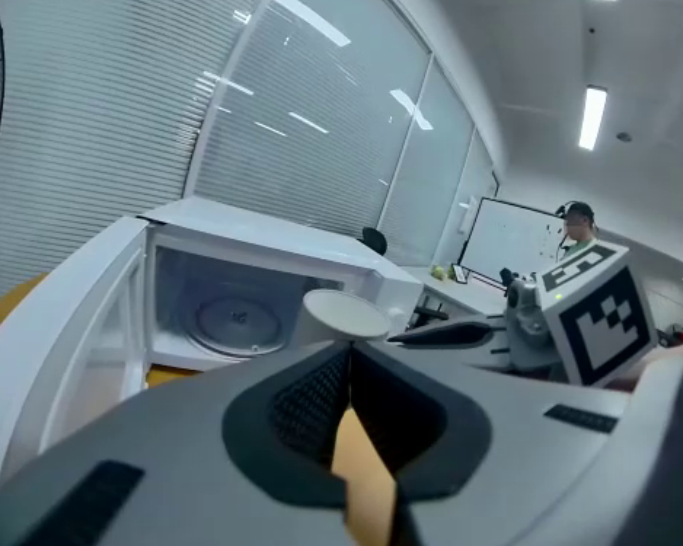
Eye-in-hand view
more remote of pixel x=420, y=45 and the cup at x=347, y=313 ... Pixel x=420, y=45
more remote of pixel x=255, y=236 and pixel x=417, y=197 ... Pixel x=417, y=197
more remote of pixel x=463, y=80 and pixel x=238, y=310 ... Pixel x=463, y=80
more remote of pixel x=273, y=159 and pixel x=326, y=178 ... Pixel x=326, y=178
